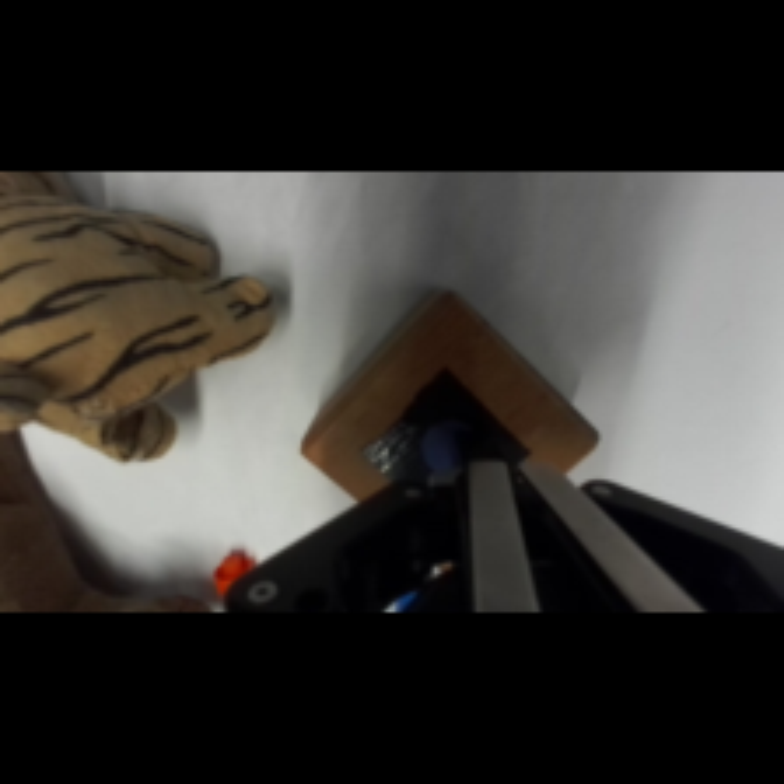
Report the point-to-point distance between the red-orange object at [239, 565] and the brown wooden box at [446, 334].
about 16.2 cm
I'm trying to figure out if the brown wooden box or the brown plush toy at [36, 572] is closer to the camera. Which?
the brown wooden box
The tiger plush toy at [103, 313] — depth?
about 12.7 cm
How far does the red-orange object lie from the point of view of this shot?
about 22.0 cm
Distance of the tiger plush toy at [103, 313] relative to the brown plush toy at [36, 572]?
about 14.5 cm
